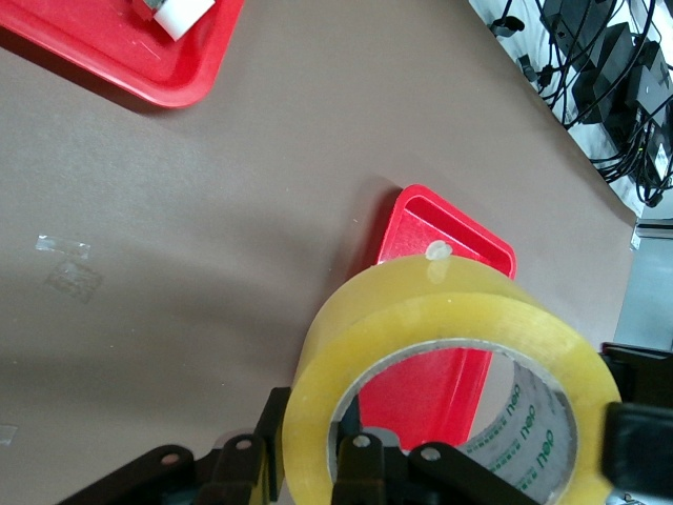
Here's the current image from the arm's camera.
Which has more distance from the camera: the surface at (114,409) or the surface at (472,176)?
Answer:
The surface at (472,176).
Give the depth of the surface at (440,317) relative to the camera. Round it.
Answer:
Approx. 0.12 m.
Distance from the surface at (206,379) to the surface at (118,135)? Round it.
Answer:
Approx. 0.21 m.
